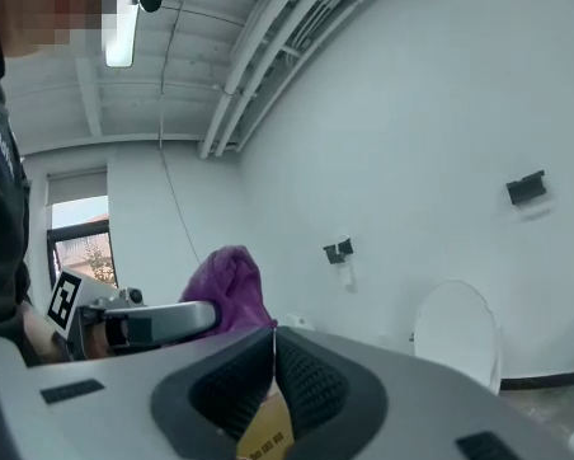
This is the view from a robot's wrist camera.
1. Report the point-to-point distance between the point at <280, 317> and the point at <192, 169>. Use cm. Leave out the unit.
190
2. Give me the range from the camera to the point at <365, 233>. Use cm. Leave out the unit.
120
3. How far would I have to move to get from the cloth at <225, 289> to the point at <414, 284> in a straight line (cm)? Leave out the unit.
117
